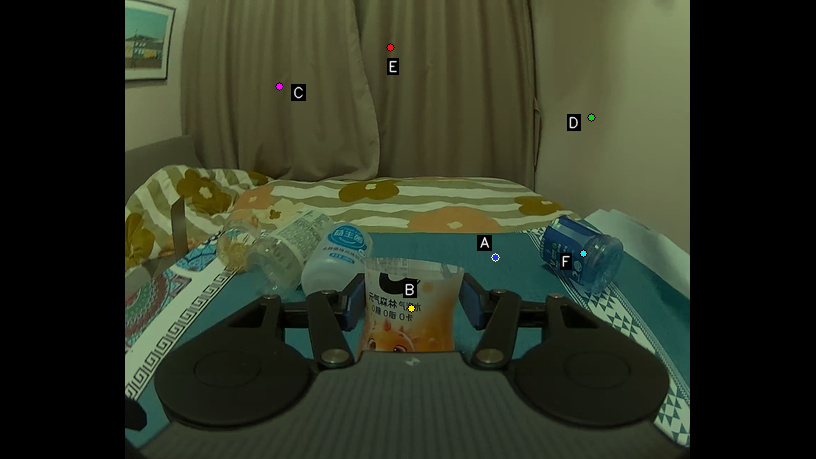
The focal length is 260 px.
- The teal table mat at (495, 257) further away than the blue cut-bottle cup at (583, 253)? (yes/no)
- Yes
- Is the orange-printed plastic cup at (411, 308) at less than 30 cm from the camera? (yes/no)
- Yes
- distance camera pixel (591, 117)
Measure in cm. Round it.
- About 84 cm
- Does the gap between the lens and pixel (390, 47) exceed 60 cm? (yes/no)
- Yes
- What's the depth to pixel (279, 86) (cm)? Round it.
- About 127 cm
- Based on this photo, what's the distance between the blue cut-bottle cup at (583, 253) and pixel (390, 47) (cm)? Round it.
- About 141 cm
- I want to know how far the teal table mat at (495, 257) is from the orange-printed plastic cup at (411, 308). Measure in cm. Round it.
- About 23 cm
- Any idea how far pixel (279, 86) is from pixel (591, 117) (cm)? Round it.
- About 162 cm
